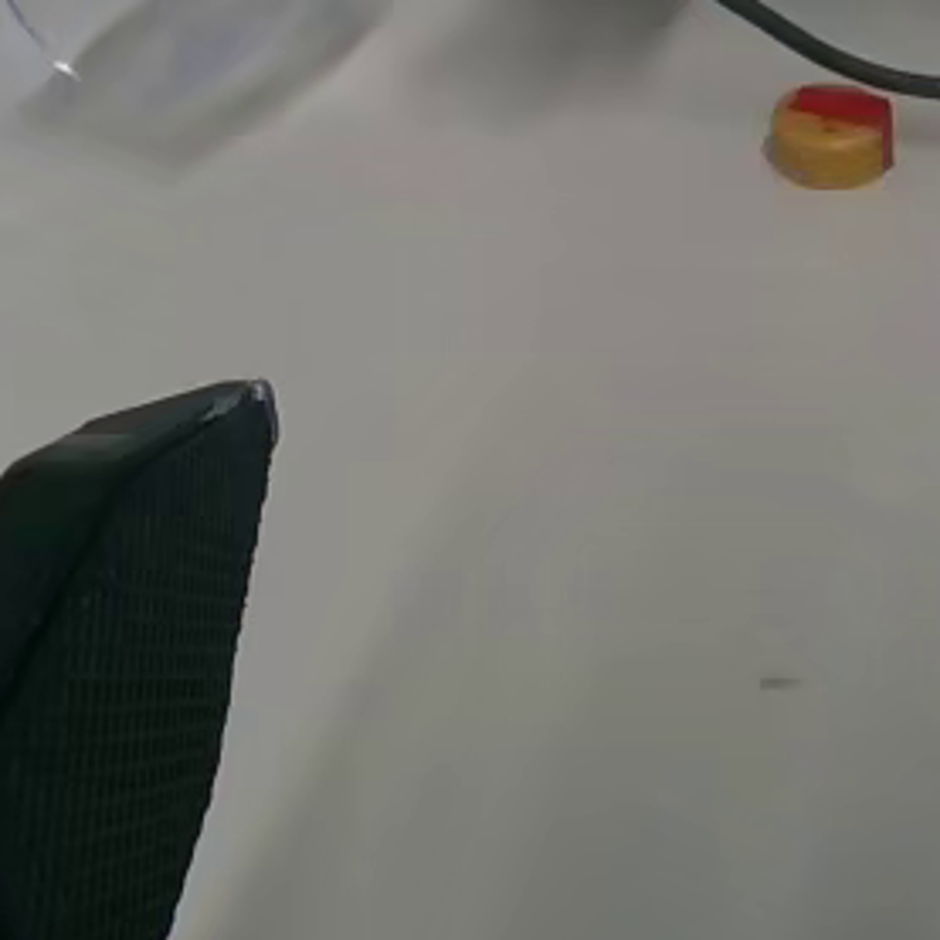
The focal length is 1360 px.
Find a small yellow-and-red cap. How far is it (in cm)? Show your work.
Position in the image: (833, 134)
Endpoints: (768, 137), (894, 137)
Size in the image = 894 - 768 = 126 px
True size ≈ 2.9 cm
Depth = focal length * true size / size in the image = 1360 * 2.9 / 126 = 31.3 cm
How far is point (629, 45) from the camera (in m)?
0.369
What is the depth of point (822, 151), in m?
0.314
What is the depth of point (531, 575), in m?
0.237
